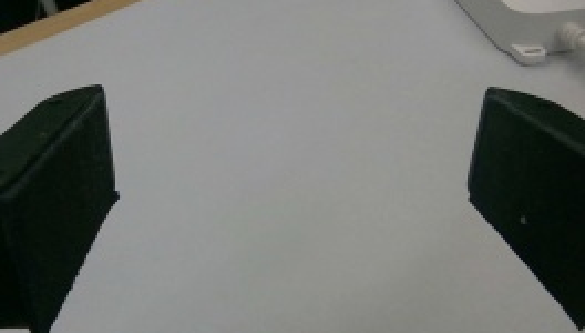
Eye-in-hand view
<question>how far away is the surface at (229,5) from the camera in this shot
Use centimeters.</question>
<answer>Approximately 44.4 centimeters.</answer>
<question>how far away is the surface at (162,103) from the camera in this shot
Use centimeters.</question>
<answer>Approximately 33.0 centimeters.</answer>
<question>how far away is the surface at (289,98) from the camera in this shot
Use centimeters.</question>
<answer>Approximately 32.0 centimeters.</answer>
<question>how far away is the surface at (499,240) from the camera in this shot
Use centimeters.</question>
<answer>Approximately 22.5 centimeters.</answer>
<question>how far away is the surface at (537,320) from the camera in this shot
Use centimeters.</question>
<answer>Approximately 19.7 centimeters.</answer>
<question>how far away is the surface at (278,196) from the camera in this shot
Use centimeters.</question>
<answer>Approximately 25.7 centimeters.</answer>
